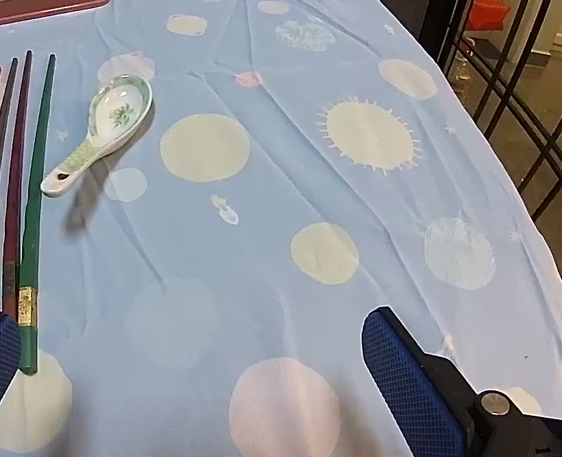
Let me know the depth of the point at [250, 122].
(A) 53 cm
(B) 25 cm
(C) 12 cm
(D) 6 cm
B

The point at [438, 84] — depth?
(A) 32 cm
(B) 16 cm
A

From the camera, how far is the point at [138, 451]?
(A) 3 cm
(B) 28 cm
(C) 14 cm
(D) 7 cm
C

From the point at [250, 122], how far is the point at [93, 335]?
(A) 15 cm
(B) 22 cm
A

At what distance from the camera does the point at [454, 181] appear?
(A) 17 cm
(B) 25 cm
B

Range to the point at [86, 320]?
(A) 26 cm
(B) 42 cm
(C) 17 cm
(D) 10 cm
C

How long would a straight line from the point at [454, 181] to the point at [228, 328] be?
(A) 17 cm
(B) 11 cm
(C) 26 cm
A

